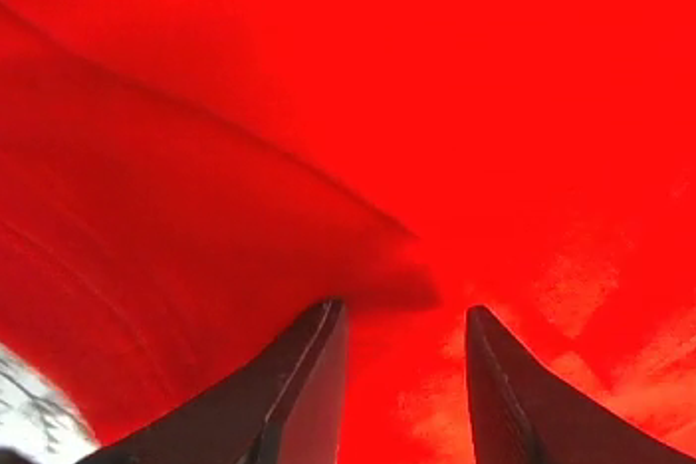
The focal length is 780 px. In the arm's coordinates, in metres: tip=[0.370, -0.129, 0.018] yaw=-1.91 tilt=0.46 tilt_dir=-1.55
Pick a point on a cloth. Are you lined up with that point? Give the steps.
Cloth: at (643, 48)
Spot straight below the gripper: (385, 296)
Gap right in the image ~ 0.053 m
Gap up in the image ~ 0.043 m
Image right, in the arm's axes = (cos(yaw), sin(yaw)) = (cos(-1.91), sin(-1.91)) = (-0.333, -0.943)
Image up, in the arm's axes = (-sin(yaw), cos(yaw)) = (0.943, -0.333)
Move = gap right * image right + gap up * image up = 0.053 * (-0.333, -0.943) + 0.043 * (0.943, -0.333) = (0.023, -0.064) m
Target = tip + move = (0.370, -0.129) + (0.023, -0.064) = (0.393, -0.193) m
Distance to move = sqrt(0.023**2 + (-0.064)**2) = 0.068 m
Lined up (within 0.02 m)? 0.068 >= 0.02, so no
